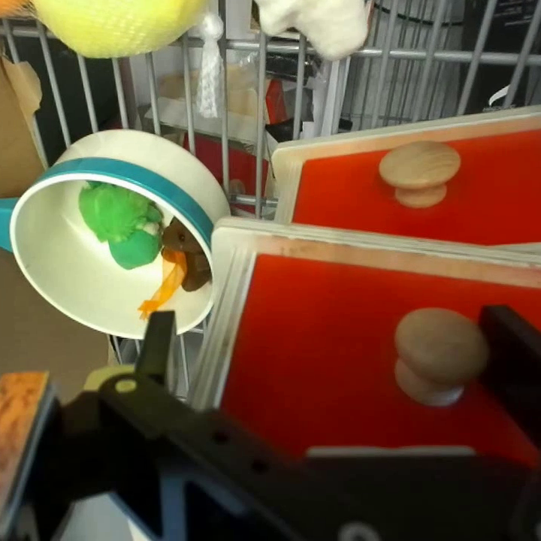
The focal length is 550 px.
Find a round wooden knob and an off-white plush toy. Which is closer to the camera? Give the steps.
Round wooden knob: at (439, 350), depth ≈ 14.8 cm
Off-white plush toy: at (316, 24), depth ≈ 23.7 cm
Comparison: 14.8 < 23.7
Closer to the camera: round wooden knob
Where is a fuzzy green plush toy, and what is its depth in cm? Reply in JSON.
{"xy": [125, 218], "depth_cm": 33.1}
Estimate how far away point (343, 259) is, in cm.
19.8
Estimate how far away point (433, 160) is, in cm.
24.2
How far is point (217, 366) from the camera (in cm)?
17.1
